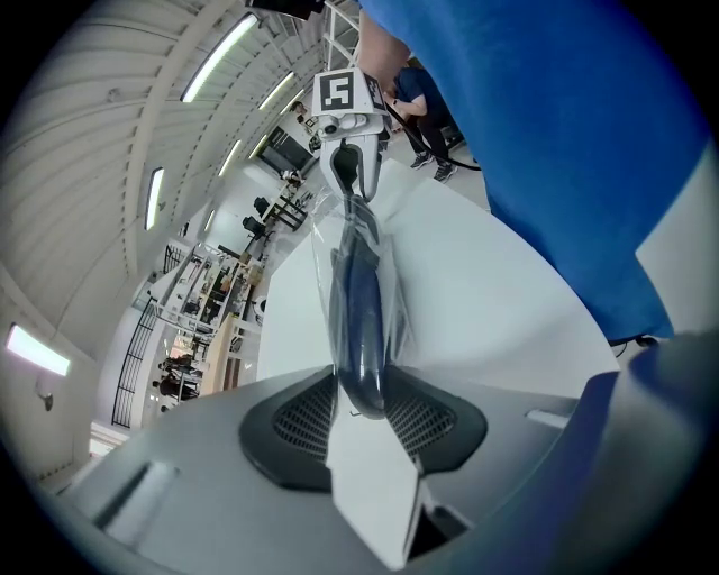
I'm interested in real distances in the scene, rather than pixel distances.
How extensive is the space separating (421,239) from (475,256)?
8.2cm

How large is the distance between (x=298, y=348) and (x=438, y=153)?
1602 millimetres

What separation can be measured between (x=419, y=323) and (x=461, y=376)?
71 mm

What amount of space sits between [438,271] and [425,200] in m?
0.144

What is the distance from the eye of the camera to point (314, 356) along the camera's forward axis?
11.13 inches

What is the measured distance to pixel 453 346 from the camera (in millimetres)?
148

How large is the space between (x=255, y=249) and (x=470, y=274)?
5888mm

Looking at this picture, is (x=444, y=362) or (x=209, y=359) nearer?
(x=444, y=362)

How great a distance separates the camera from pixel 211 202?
400.2 cm

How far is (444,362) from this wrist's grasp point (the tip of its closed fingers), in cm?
9.0

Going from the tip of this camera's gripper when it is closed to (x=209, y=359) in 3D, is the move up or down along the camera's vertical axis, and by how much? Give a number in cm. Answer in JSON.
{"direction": "down", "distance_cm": 66.3}

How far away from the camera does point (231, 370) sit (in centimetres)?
274.8

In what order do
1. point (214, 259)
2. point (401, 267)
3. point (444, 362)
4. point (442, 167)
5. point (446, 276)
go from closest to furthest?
point (444, 362), point (446, 276), point (401, 267), point (442, 167), point (214, 259)

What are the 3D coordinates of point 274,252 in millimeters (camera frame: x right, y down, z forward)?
(-2110, -815, 4059)

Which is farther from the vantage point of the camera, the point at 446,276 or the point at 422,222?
the point at 422,222

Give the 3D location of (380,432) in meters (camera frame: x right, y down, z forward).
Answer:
(0.026, 0.165, 0.150)

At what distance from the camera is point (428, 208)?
0.247 m

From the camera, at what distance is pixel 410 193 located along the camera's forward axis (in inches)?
11.55

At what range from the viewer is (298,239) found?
3.184 m

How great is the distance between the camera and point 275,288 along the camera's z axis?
55.6 cm

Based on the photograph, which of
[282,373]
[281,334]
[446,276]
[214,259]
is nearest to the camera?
[446,276]

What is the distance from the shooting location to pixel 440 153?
3.523 feet

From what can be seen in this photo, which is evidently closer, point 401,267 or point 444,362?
point 444,362

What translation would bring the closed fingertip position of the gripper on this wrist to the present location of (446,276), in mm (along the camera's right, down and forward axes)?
(97, -62, 74)

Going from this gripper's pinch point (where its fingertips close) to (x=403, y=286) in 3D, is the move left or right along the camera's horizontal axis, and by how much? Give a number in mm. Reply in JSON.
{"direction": "right", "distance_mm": 54}

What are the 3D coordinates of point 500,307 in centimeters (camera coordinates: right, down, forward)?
(13.6, 2.2, 13.2)

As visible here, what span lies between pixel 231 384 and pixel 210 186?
213.32 inches
